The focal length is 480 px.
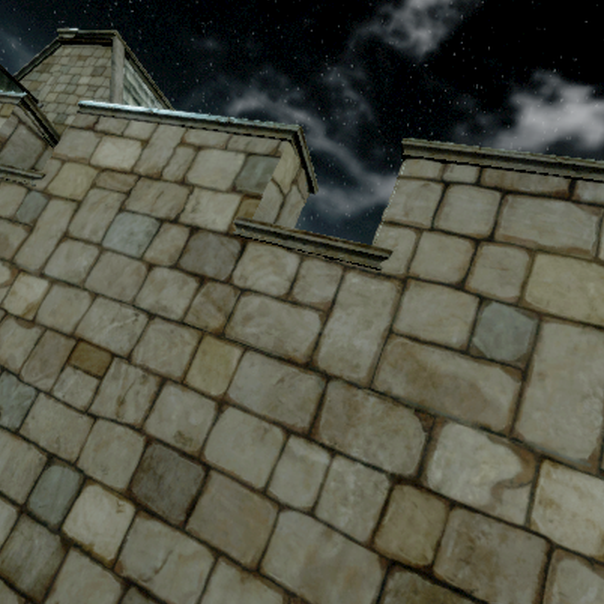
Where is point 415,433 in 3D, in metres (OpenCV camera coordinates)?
(0.59, 0.68, 2.56)

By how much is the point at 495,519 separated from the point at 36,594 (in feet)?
8.46

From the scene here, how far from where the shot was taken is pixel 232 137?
3741 mm

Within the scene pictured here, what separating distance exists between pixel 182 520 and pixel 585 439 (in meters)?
2.13

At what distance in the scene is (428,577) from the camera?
2310 millimetres

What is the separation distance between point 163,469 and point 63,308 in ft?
5.01

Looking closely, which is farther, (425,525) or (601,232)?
(601,232)

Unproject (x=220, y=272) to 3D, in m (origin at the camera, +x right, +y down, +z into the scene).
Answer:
(-0.57, -0.21, 3.29)

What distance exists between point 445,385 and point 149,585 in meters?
1.93

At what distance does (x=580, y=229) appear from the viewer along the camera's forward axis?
2.68m

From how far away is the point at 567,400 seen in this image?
2407 millimetres

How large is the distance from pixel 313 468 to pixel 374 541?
46cm

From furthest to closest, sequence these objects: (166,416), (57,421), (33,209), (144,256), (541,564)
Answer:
(33,209), (144,256), (57,421), (166,416), (541,564)

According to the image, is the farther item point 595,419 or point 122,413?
point 122,413

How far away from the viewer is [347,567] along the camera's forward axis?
2.42 meters

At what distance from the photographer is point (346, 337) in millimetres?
2852

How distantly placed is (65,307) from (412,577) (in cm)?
291

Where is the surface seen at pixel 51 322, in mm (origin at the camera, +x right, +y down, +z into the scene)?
(-1892, 146, 3593)

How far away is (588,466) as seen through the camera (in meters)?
2.29

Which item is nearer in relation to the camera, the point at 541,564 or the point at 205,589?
the point at 541,564

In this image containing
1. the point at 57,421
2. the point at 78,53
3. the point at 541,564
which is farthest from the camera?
the point at 78,53

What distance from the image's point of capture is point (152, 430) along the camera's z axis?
3001mm

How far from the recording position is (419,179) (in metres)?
3.10
